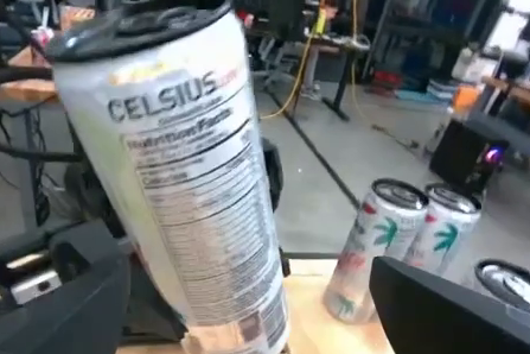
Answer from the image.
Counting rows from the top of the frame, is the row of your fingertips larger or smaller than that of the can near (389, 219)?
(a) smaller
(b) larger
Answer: b
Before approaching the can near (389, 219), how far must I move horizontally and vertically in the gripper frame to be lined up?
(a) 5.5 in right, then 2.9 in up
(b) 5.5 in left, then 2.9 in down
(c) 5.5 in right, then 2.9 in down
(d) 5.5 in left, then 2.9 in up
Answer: c
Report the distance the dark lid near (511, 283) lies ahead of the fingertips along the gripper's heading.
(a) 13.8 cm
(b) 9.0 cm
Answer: a
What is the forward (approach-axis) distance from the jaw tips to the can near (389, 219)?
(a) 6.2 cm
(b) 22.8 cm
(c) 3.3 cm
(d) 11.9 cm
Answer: b
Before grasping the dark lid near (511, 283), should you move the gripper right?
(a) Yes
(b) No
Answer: a
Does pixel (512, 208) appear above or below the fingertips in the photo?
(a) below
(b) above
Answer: b
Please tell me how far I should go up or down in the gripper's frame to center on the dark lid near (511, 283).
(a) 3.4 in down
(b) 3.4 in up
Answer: a
